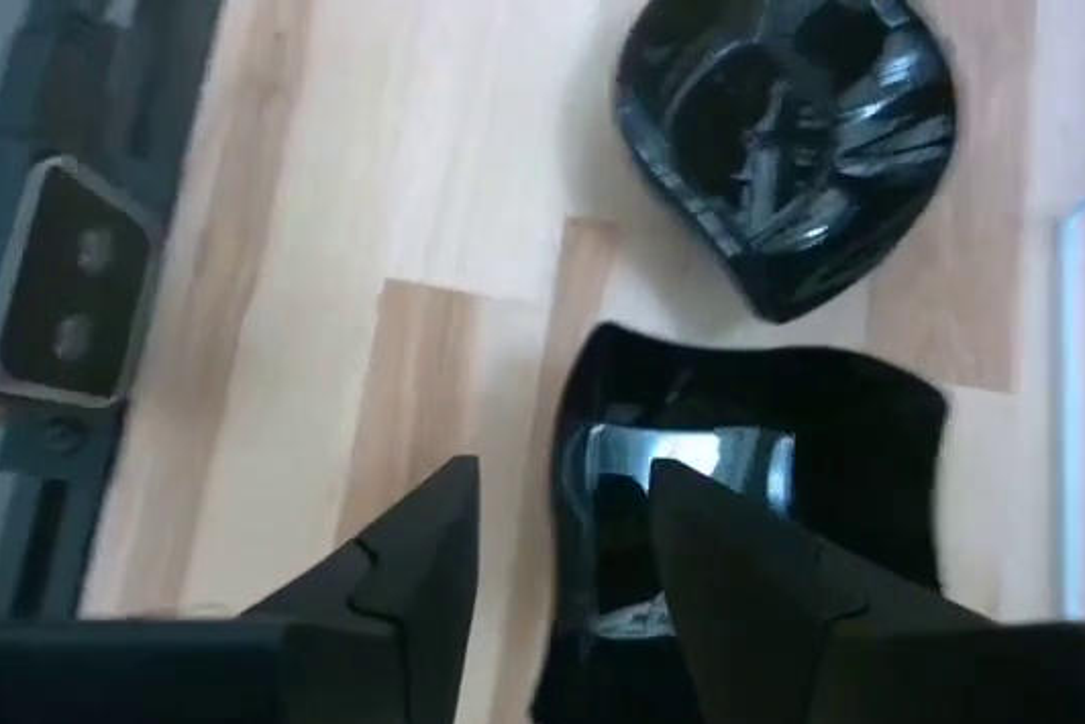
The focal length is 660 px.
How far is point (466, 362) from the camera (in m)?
0.183
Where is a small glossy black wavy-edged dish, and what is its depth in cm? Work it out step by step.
Position in the image: (784, 94)
Edges: (635, 161), (949, 161)
Size in pixels = 949 − 635 = 314 px
Physical size ≈ 7.8 cm
Depth = focal length × physical size ÷ size in pixels = 660 × 7.8 ÷ 314 = 16.4 cm
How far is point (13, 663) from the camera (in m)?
0.035
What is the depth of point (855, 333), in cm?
18.9
